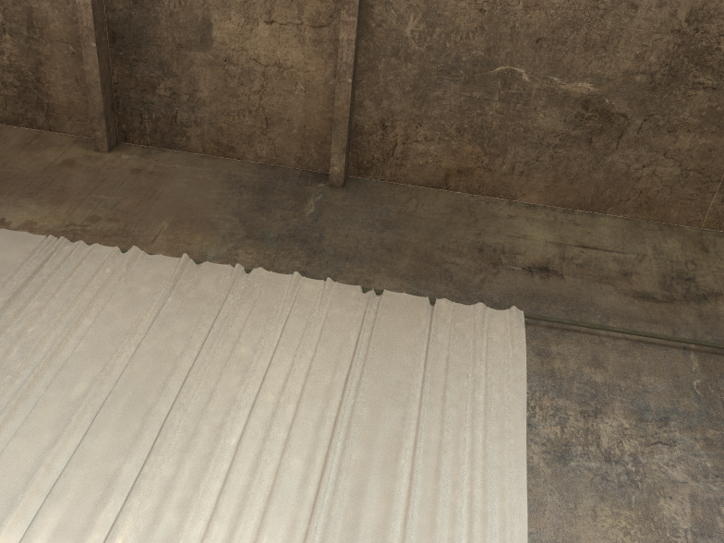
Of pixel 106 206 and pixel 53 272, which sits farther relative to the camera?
pixel 106 206

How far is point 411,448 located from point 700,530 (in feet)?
7.93

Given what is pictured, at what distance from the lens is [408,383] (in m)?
7.36

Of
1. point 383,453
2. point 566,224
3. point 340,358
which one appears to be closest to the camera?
point 383,453

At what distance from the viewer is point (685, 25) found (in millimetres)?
9735

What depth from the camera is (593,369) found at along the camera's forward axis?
8082mm

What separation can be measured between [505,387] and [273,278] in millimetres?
2736

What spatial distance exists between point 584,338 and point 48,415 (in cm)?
532

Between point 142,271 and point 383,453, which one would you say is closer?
point 383,453

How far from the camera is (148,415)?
6673mm

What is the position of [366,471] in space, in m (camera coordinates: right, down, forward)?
(0.04, 1.59, 6.35)

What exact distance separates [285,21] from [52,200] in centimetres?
355

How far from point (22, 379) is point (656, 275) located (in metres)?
7.07

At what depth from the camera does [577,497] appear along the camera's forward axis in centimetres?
656

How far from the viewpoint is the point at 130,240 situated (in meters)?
9.34

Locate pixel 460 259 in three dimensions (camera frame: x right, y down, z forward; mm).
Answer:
(1150, -123, 9658)

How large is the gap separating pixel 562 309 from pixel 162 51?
235 inches

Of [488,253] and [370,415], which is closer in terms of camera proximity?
[370,415]

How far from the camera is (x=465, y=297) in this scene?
353 inches

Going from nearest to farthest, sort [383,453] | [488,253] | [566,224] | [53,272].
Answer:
1. [383,453]
2. [53,272]
3. [488,253]
4. [566,224]

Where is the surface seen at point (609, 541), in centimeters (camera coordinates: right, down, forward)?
(195, 211, 618)

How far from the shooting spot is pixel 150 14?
34.6 ft

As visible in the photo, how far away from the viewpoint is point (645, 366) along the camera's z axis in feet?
26.9
